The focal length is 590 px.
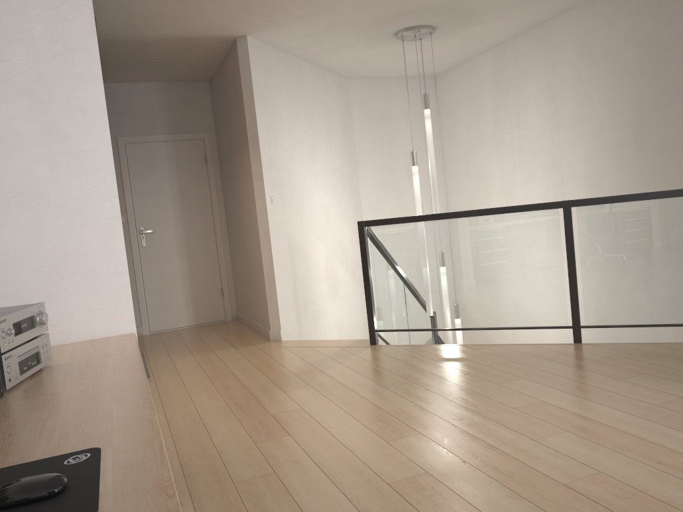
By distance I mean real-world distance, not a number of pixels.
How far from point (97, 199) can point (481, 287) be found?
307cm

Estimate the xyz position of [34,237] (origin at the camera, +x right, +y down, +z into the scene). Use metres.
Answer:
(-0.99, -0.06, 1.91)

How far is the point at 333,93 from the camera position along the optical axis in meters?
6.77

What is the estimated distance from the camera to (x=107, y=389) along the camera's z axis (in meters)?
1.31

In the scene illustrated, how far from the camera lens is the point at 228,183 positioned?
631 centimetres

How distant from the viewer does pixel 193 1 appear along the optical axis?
4.23 m

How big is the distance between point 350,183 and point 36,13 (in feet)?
17.2

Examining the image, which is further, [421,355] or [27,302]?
[421,355]

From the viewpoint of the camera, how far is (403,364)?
161 inches

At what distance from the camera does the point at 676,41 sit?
4.46m

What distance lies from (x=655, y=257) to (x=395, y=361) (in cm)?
187

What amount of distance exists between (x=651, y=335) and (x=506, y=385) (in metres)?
2.33

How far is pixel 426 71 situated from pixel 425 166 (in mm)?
1163

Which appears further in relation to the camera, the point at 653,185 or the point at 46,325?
the point at 653,185

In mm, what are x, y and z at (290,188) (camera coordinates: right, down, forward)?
(-488, -647, 5657)

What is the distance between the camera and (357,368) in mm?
4105

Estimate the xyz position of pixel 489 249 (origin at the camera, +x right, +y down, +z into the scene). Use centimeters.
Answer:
(108, -5, 433)

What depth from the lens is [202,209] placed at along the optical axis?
6.60 m

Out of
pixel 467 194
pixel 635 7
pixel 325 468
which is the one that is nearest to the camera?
pixel 325 468

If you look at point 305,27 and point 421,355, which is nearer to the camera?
point 421,355

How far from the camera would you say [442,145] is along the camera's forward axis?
7667 mm

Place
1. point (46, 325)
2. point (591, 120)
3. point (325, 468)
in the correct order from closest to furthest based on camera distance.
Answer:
1. point (46, 325)
2. point (325, 468)
3. point (591, 120)

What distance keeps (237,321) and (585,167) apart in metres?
3.95
